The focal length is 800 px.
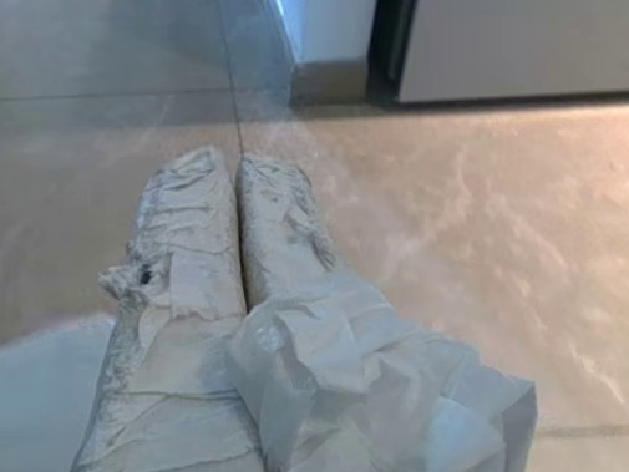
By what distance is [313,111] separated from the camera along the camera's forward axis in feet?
4.070

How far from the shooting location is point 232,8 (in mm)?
1441

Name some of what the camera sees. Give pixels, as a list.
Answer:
- trash bag [383,407]

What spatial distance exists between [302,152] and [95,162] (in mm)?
295

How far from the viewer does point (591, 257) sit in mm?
1079

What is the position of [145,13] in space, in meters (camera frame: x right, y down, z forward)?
(-0.304, -0.398, 1.406)

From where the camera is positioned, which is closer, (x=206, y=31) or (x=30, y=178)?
(x=30, y=178)

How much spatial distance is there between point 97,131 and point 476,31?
1.813ft

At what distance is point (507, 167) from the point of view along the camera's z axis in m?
1.189

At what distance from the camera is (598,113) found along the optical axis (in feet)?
4.271

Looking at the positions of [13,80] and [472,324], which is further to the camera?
[13,80]

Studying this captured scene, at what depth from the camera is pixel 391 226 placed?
3.548 feet

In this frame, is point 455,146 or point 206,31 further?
point 206,31

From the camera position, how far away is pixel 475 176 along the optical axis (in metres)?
1.168

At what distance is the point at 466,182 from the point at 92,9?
28.60 inches

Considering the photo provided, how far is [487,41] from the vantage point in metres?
1.190

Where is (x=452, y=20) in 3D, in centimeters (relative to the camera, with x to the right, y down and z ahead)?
(18.1, -29.4, 115.0)

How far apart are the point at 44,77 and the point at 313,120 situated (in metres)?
0.436
